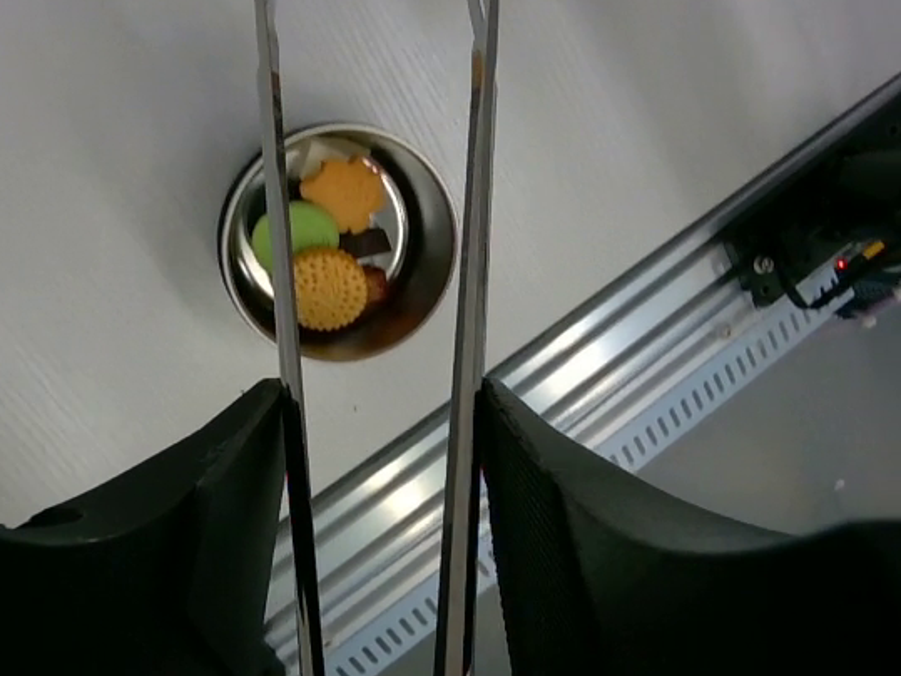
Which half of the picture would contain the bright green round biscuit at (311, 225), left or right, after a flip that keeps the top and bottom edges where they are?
Right
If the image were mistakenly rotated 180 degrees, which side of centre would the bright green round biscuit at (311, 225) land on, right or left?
Right
